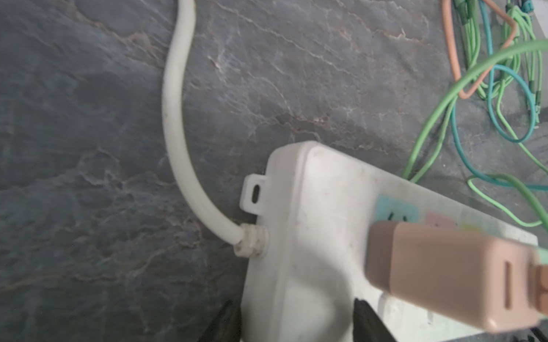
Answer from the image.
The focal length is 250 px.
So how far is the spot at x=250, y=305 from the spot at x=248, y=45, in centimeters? 10.3 cm
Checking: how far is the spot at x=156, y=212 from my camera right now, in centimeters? 9.4 cm
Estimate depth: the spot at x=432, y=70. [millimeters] 191 mm
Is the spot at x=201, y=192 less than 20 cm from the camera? Yes
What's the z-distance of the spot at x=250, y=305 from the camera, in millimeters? 94 mm
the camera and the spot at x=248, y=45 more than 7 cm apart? Yes
